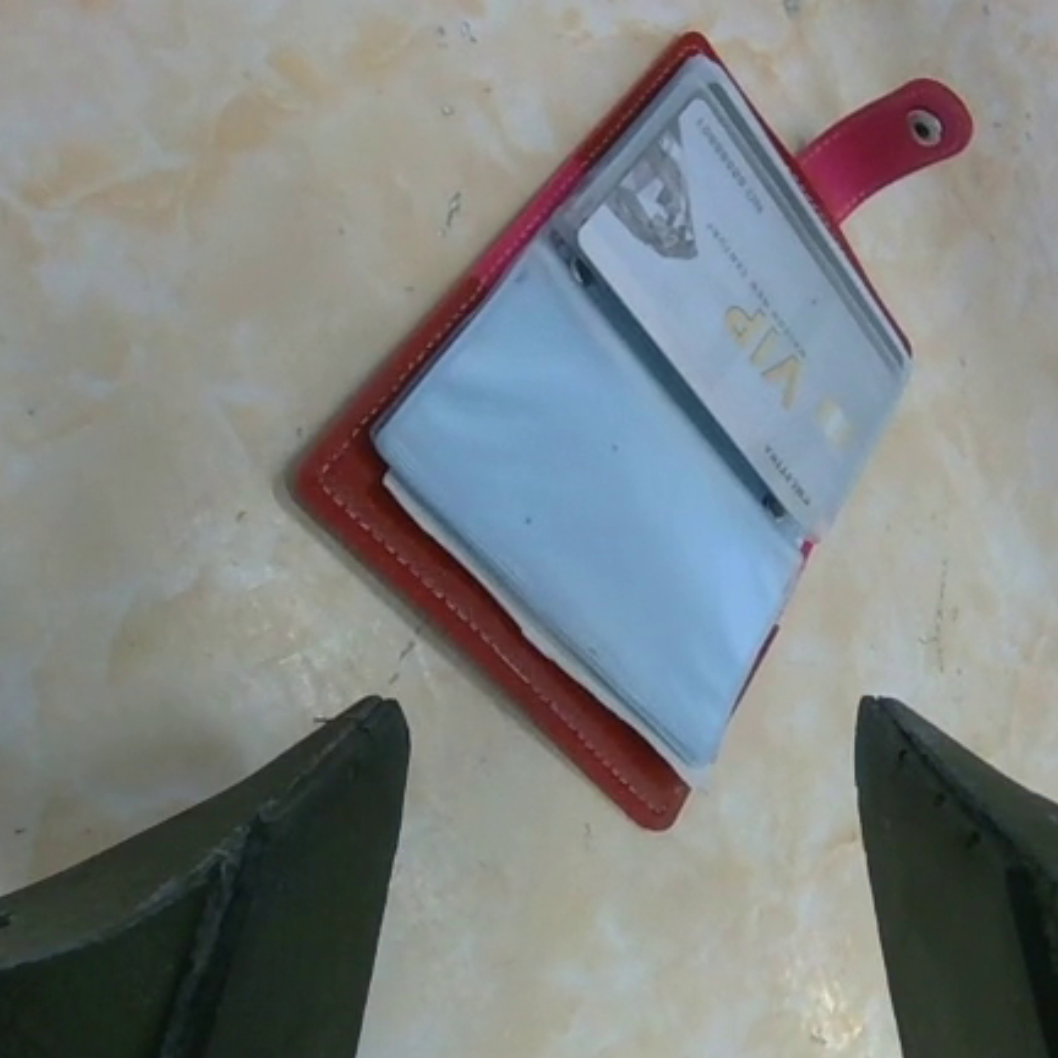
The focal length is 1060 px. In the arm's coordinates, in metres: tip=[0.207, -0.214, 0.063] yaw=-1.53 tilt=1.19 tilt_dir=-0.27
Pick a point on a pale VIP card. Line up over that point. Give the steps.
Pale VIP card: pixel (706, 246)
Going straight down, the gripper lands at: (442, 747)
Offset right in the image ≈ 0.049 m
Offset up in the image ≈ 0.109 m
Image right, in the arm's axes = (cos(yaw), sin(yaw)) = (cos(-1.53), sin(-1.53)) = (0.041, -0.999)
Image up, in the arm's axes = (-sin(yaw), cos(yaw)) = (0.999, 0.041)
Move = offset right × image right + offset up × image up = 0.049 × (0.041, -0.999) + 0.109 × (0.999, 0.041) = (0.111, -0.044) m
Target = tip + move = (0.207, -0.214) + (0.111, -0.044) = (0.318, -0.258) m
Length of the move = √(0.111² + (-0.044)²) = 0.119 m
Lined up before moving (within 0.02 m)? 0.119 ≥ 0.02, so no
